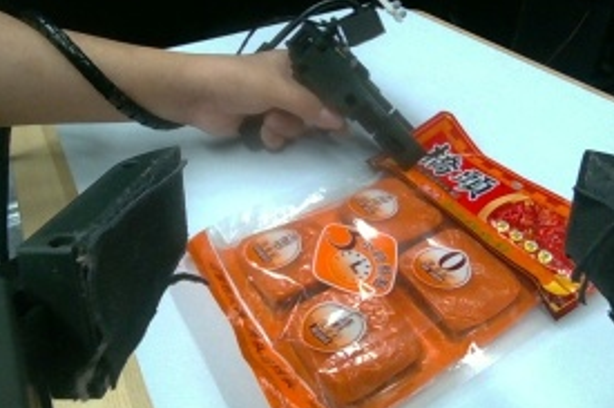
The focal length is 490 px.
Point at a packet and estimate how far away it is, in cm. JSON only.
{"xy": [362, 293], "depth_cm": 28.3}
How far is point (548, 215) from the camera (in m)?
0.342
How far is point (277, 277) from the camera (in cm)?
29.5
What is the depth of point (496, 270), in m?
0.300
